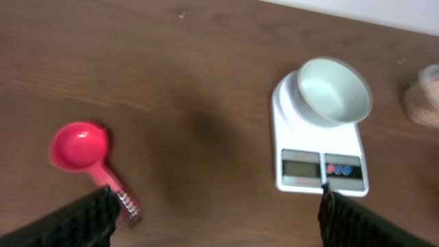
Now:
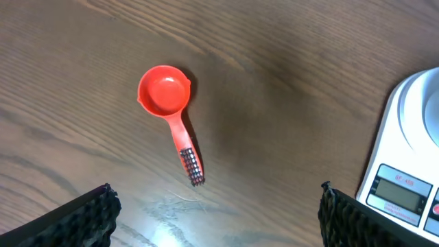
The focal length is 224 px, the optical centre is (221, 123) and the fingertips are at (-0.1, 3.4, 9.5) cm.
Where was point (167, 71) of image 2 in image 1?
[79, 127]
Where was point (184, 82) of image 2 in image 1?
[99, 134]
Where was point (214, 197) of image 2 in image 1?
[154, 231]
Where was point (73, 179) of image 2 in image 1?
out of view
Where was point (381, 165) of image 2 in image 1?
[282, 151]
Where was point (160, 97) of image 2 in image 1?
[76, 153]
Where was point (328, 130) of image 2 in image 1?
[237, 139]
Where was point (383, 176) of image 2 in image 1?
[286, 159]
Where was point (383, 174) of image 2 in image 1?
[286, 157]
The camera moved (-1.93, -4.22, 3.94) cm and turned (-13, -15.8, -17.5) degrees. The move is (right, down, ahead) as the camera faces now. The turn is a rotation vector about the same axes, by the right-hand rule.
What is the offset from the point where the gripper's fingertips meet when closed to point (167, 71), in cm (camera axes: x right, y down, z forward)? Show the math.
In image 1: (79, 127)
Lens distortion: small
With the camera's turn undone = (79, 127) rotated by (13, 15.8, 17.5) degrees = (162, 48)
Parallax in y = 48 - 71 = -23 px
Pixels from centre = 48 - 123 = -75 px
Depth = (focal length * move down - pixels from centre * move ahead) / parallax = (224 * (-4.22) - (-75) * 3.94) / (-23) = (-945.28 - (-295.5)) / (-23) = -649.78 / (-23) = 28.3 cm
Right of the camera: about -6.8 cm
Down from the camera: about -6.7 cm
From the fingertips = (right, down, depth) - fingertips = (-6.8, -6.7, 28.3) - (-0.1, 3.4, 9.5) = (-6.7, -10.1, 18.8) cm
If I closed now, would that point be between the fingertips? no
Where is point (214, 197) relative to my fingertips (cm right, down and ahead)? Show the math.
In image 1: (154, 231)
Lens distortion: small
With the camera's turn undone = (154, 231) rotated by (13, 15.8, 17.5) degrees = (201, 157)
Parallax in y = 157 - 197 = -40 px
Pixels from centre = 157 - 123 = 34 px
Depth = (focal length * move down - pixels from centre * move ahead) / parallax = (224 * (-4.22) - 34 * 3.94) / (-40) = (-945.28 - 133.96) / (-40) = -1079.24 / (-40) = 27.0 cm
Right of the camera = (x - centre x) * depth / focal length = (214 - 221) * 27.0 / 224 = -0.8 cm
Down from the camera = (y - centre y) * depth / focal length = (197 - 123) * 27.0 / 224 = 8.9 cm
From the fingertips = (right, down, depth) - fingertips = (-0.8, 8.9, 27.0) - (-0.1, 3.4, 9.5) = (-0.7, 5.5, 17.5) cm
If I closed now, would that point be between the fingertips? no
